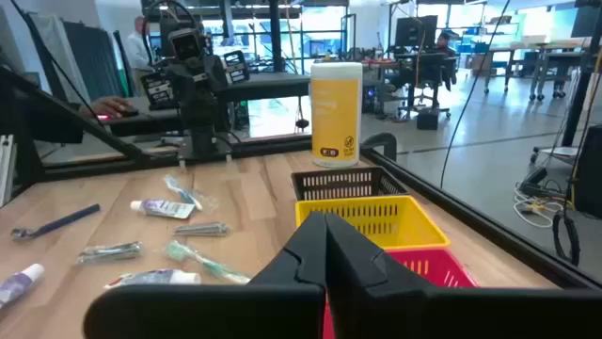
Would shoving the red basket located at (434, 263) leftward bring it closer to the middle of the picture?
yes
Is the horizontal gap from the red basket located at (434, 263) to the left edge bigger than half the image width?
yes
